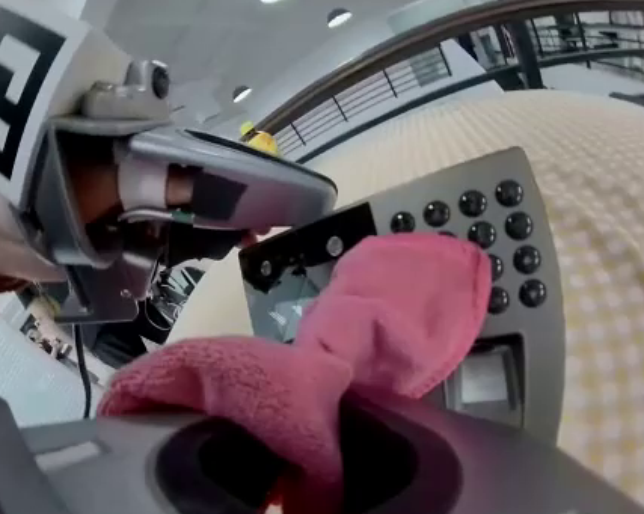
Depth reading at the spot at pixel [469, 82] in feet?
around 2.0 feet
Which is closer: the spot at pixel [377, 151], the spot at pixel [207, 100]?
the spot at pixel [377, 151]
distance camera the spot at pixel [294, 151]
Report lengths in feet.
around 23.9 feet
How much distance lies between the spot at pixel [469, 82] and the spot at pixel [377, 151], point to point in feet?
around 1.8 feet
Give me the range from the camera to the spot at pixel [365, 110]. Report lengths in feet.
around 20.3 feet
Could you work out the distance between the spot at pixel [294, 151] and the spot at pixel [299, 104] in feet?
around 23.5 feet
